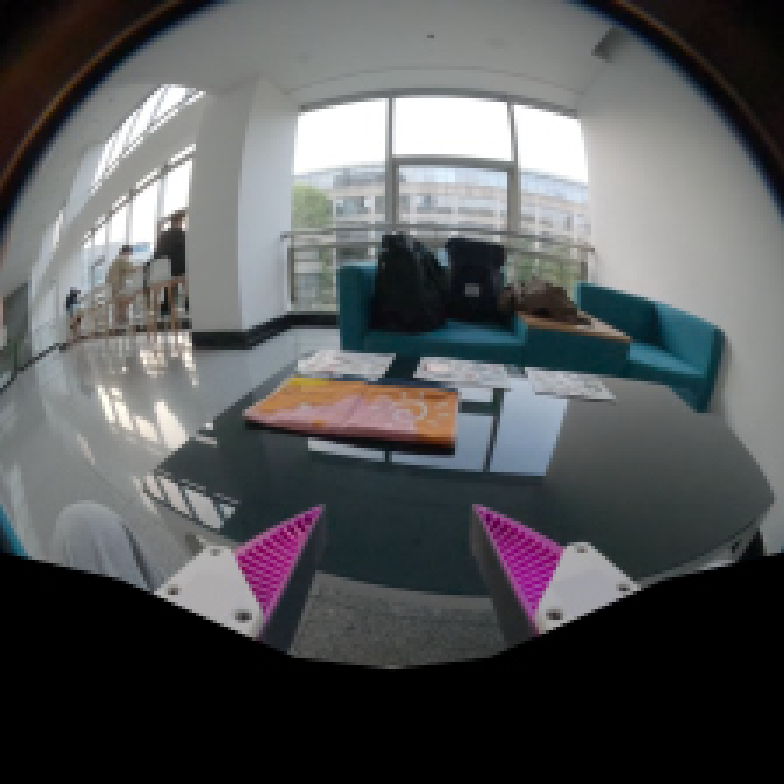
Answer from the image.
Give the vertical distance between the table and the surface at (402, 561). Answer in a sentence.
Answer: Its height is 0.0 in.
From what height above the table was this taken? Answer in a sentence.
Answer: It's 9.7 in up.
